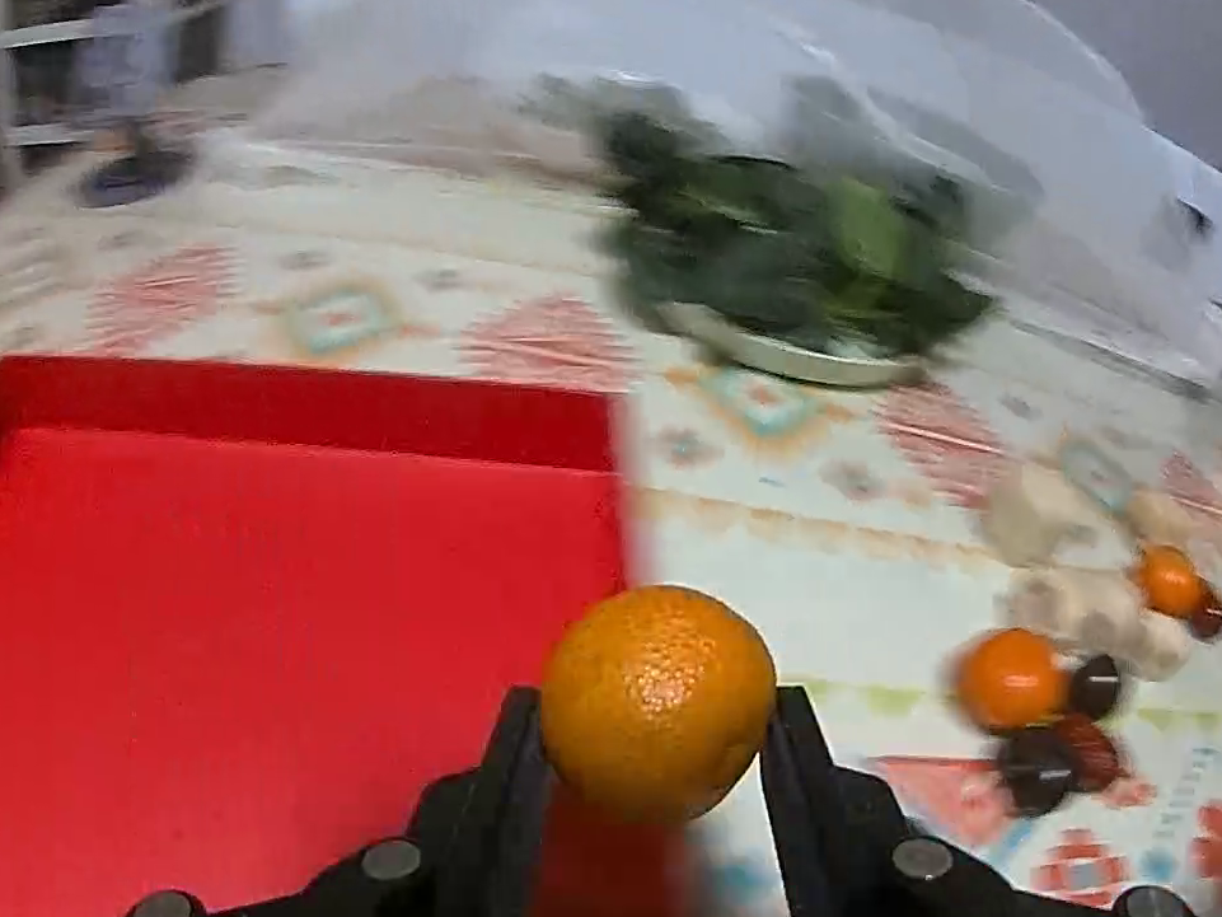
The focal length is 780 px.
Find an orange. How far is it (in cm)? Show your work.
Location: (659, 703)
Edges: (589, 801), (721, 602)
Apparent span = sqrt((721 - 589)**2 + (801 - 602)**2) = 239 px
True span ~ 3.6 cm
Depth = focal length * true span / apparent span = 780 * 3.6 / 239 = 11.7 cm
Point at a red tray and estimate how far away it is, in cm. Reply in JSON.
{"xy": [220, 650], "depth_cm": 19.0}
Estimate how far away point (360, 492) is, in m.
0.240
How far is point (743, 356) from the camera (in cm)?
33.9
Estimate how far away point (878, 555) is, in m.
0.280
